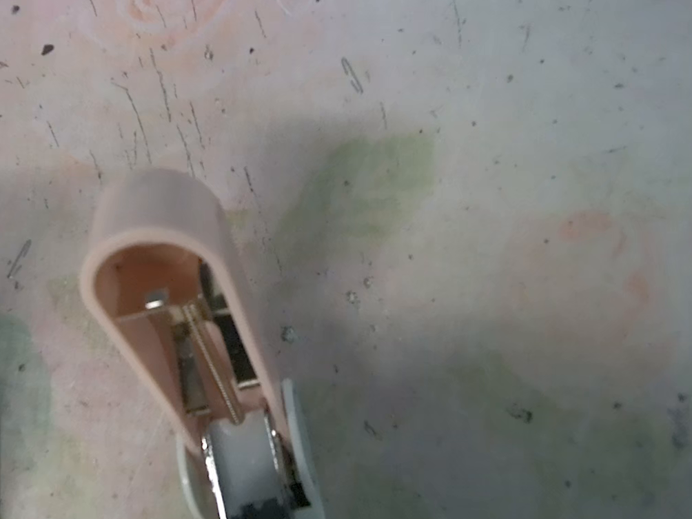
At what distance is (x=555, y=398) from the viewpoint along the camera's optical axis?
0.126 meters

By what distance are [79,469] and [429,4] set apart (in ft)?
0.534

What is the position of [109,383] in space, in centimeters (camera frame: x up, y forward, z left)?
(-3.3, 12.0, 6.7)

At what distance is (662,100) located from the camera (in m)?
0.146

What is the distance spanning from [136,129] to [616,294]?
0.141 m

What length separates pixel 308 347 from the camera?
0.412ft

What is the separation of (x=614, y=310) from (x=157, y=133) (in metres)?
0.134

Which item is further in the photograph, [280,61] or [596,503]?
[280,61]

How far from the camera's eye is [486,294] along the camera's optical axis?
5.17 inches

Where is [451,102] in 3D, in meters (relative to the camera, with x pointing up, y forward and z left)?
(0.041, 0.145, -0.028)

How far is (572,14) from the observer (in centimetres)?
15.2

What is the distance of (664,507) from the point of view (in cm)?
12.1

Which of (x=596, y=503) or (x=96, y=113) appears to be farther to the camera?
(x=96, y=113)

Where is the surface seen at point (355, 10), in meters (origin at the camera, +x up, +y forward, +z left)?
(0.071, 0.151, -0.001)

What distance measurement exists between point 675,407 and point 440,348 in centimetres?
5.5

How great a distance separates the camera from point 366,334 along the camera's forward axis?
0.127 metres

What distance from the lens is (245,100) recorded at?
0.143m

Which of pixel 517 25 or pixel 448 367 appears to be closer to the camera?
pixel 448 367

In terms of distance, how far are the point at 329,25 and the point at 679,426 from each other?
0.136m

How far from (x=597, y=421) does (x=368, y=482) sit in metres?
0.057

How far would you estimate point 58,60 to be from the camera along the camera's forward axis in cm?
14.5
